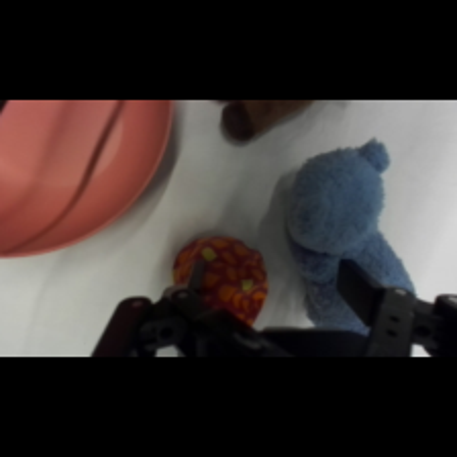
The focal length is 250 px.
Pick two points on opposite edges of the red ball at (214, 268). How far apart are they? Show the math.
Actual size ~ 7.1 cm
Edges: (179, 251), (265, 294)
Size in the image = sqrt((265 - 179)**2 + (294 - 251)**2) = 96 px
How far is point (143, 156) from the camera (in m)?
0.160
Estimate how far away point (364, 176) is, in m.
0.147
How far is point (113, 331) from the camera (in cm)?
8.5
